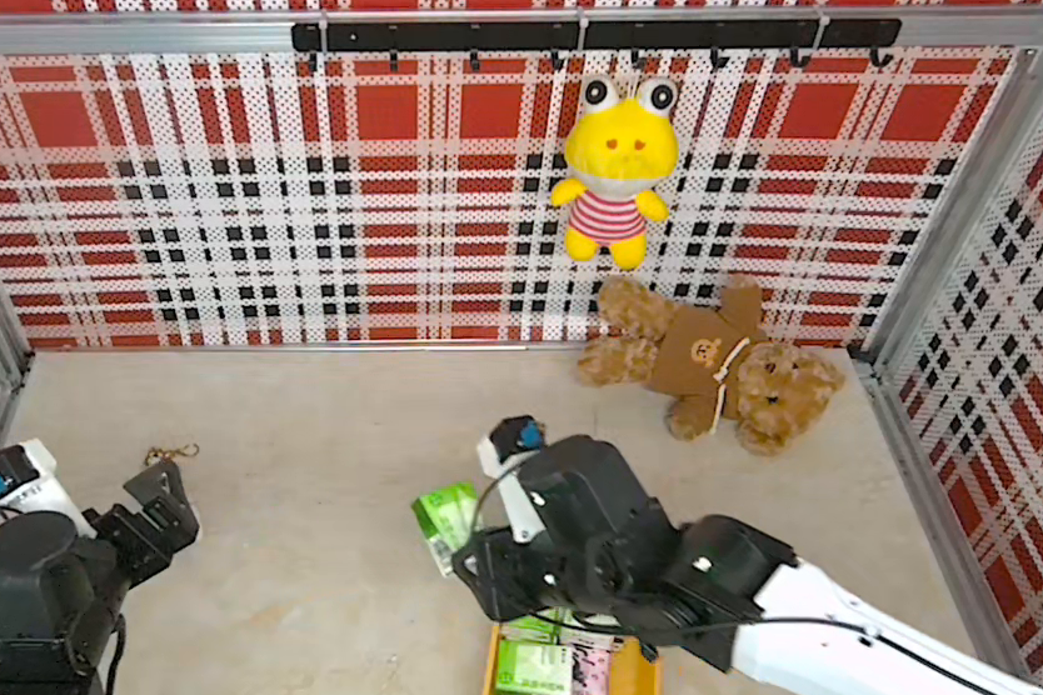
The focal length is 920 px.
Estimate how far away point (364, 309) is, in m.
1.258
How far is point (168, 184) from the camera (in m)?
1.088
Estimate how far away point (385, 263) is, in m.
1.194
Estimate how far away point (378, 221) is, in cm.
113.6
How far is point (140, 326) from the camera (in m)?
1.263
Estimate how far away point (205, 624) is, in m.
0.981
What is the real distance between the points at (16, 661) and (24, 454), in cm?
16.5
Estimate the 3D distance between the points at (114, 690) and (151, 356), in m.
0.681
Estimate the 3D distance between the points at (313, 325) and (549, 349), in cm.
33.2
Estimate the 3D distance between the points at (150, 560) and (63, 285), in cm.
63.2
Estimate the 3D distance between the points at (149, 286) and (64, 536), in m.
0.691
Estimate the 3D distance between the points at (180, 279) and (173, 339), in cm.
10.9
